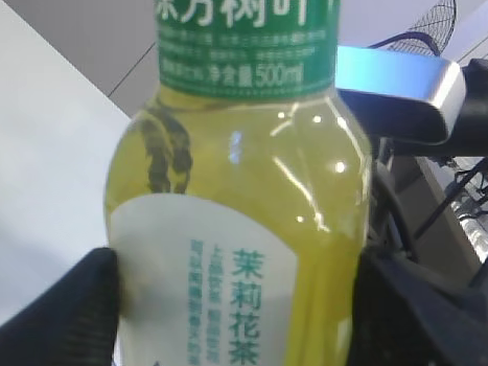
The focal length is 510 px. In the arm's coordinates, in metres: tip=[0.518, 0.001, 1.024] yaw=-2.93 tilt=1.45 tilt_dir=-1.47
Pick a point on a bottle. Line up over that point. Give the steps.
Bottle: pixel (238, 196)
Going straight down, the gripper lands: below the picture
Error right in the picture ≈ -0.025 m
Error up in the picture ≈ -0.015 m (as if seen from straight overhead; perspective puts the point's pixel above the landing spot)
Picture right, in the arm's axes = (cos(yaw), sin(yaw)) = (cos(-2.93), sin(-2.93)) = (-0.978, -0.210)
Picture up, in the arm's axes = (-sin(yaw), cos(yaw)) = (0.210, -0.978)
Move = error right × picture right + error up × picture up = -0.025 × (-0.978, -0.210) + (-0.015) × (0.210, -0.978) = (0.021, 0.020) m
New position = tip + move = (0.518, 0.001) + (0.021, 0.020) = (0.539, 0.021) m
Length of the move = √(0.021² + 0.020²) = 0.029 m
Lined up before the move (within 0.02 m)? 0.029 ≥ 0.02, so no
